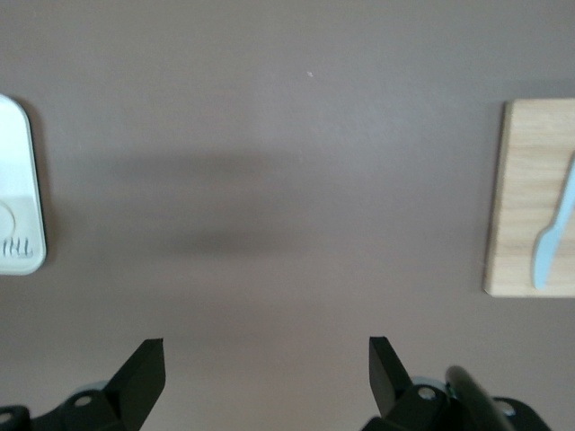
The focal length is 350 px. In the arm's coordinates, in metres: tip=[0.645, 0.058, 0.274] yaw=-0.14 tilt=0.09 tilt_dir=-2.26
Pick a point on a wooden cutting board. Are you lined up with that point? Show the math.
Wooden cutting board: pixel (537, 141)
Where the gripper would land: (288, 222)
Offset right in the picture ≈ 0.290 m
Offset up in the picture ≈ 0.095 m
Picture right, in the arm's axes = (cos(yaw), sin(yaw)) = (cos(-0.14), sin(-0.14)) = (0.990, -0.140)
Picture up, in the arm's axes = (-sin(yaw), cos(yaw)) = (0.140, 0.990)
Move = offset right × picture right + offset up × picture up = 0.290 × (0.990, -0.140) + 0.095 × (0.140, 0.990) = (0.300, 0.053) m
New position = tip + move = (0.645, 0.058) + (0.300, 0.053) = (0.945, 0.111) m
Length of the move = √(0.300² + 0.053²) = 0.305 m
Lined up (within 0.02 m)? 0.305 ≥ 0.02, so no
